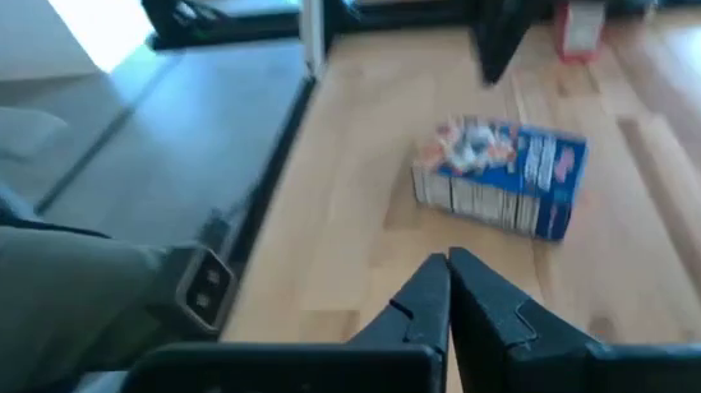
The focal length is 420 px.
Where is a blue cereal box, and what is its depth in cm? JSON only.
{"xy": [496, 167], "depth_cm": 30.3}
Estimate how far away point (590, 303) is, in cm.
27.0
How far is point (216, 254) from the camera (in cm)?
30.1
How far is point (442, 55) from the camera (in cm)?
51.8
